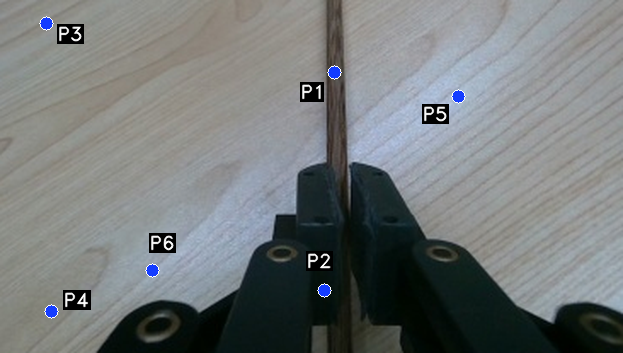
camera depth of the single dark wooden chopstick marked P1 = 13.2 cm
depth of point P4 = 11.3 cm
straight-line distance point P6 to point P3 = 12.4 cm
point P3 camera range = 15.7 cm
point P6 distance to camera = 11.5 cm
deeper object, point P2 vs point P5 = point P5
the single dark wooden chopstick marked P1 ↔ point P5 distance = 4.3 cm
